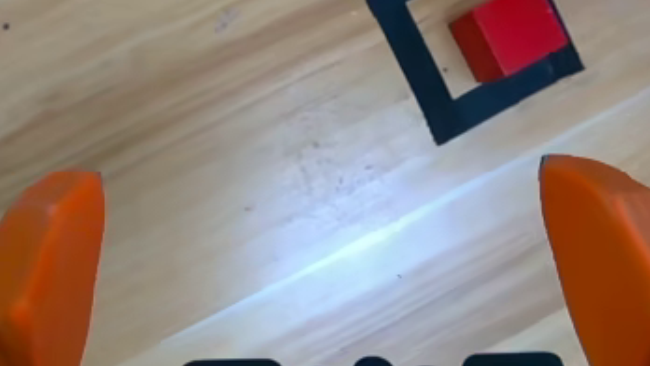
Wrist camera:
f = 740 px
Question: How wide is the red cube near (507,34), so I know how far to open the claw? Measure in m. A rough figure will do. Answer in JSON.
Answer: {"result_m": 0.05}

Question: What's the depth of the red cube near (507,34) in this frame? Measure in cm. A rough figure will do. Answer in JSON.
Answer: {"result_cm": 39}

